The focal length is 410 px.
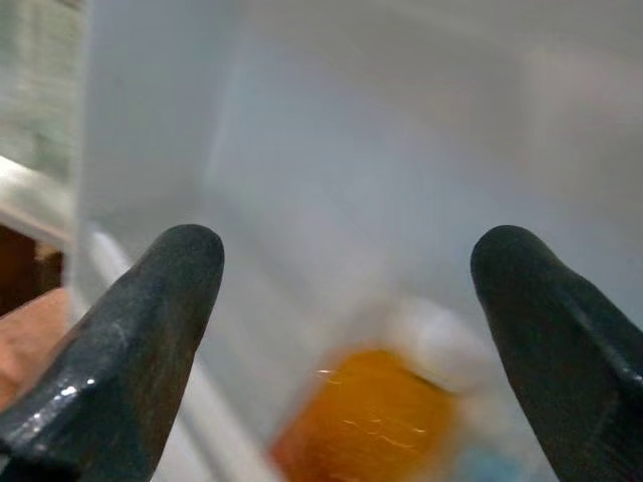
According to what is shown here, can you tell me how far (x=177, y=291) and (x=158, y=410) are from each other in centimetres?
2.0

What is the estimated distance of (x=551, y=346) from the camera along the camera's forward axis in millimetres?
72

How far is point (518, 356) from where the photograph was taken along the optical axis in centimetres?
8.4

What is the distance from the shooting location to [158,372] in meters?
0.066

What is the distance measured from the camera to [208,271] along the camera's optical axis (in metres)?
0.088

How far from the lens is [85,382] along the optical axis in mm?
53

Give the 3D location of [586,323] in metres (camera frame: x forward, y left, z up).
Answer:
(0.064, -0.042, -0.014)

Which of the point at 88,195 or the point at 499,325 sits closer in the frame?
the point at 499,325

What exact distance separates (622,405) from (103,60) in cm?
23.9

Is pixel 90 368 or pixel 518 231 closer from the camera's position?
pixel 90 368

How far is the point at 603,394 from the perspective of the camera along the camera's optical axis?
60 millimetres

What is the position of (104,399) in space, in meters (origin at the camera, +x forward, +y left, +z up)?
(0.054, 0.029, -0.022)

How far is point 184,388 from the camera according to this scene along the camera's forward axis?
0.080 metres

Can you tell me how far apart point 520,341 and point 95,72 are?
22.4 cm

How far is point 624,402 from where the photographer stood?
5.7cm

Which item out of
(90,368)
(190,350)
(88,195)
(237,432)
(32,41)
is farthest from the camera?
(32,41)

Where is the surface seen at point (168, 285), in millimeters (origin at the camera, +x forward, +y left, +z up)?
(70, 26, -8)

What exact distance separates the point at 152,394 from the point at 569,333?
2.70 inches

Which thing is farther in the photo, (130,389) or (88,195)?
(88,195)

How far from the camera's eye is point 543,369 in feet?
0.245

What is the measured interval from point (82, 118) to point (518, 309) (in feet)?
0.741

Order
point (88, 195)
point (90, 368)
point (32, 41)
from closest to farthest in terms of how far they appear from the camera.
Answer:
point (90, 368) < point (88, 195) < point (32, 41)
